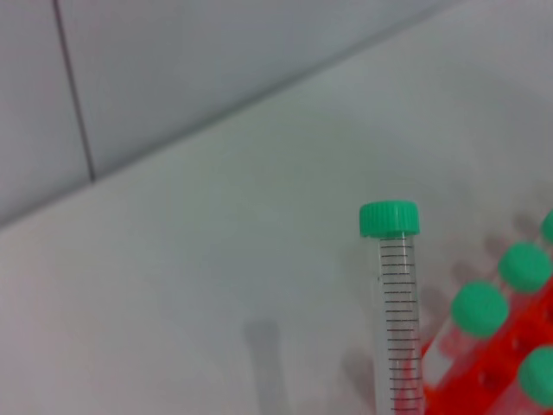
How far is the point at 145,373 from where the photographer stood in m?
0.311

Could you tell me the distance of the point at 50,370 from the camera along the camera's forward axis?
1.006 ft

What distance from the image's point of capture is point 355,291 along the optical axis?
363 mm

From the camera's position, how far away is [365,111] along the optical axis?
0.490m

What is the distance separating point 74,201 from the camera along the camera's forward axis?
38.9cm

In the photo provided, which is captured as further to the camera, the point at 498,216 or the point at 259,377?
the point at 498,216

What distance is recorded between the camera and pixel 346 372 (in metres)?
0.325

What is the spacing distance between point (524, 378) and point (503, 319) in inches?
0.95

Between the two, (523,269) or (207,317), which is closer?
(523,269)

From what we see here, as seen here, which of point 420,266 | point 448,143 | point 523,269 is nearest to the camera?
point 523,269

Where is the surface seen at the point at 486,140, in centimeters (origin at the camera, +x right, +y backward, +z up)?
(19.6, -48.3, 6.3)

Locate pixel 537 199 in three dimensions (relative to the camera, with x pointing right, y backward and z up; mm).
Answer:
(221, -441, 9)

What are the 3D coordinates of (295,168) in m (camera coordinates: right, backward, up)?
(0.020, -0.434, 0.034)

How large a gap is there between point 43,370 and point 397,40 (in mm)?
464

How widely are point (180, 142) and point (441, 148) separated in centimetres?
22.9

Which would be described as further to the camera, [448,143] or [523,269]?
[448,143]

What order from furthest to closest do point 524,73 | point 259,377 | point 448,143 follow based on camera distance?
point 524,73
point 448,143
point 259,377

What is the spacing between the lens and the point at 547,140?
49.2 cm

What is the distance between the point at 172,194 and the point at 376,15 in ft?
0.899

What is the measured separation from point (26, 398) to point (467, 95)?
0.457 m

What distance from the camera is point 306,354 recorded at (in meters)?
0.329

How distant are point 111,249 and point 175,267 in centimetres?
4.7

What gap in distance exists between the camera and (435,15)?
0.605 meters
